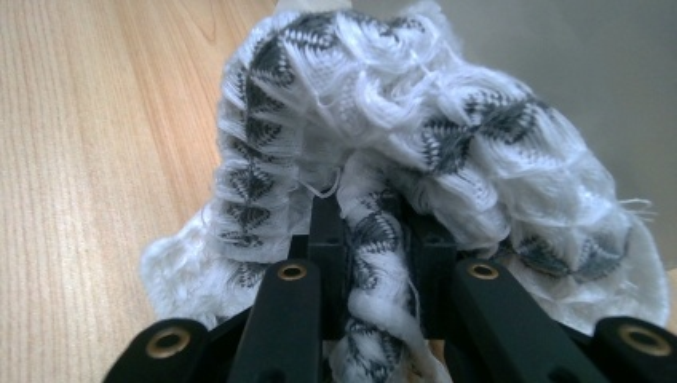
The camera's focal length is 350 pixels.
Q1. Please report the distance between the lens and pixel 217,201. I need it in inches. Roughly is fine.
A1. Around 3 inches.

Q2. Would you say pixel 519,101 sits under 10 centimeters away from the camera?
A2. Yes.

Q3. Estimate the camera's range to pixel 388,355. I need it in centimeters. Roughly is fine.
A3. I'd estimate 7 centimeters.

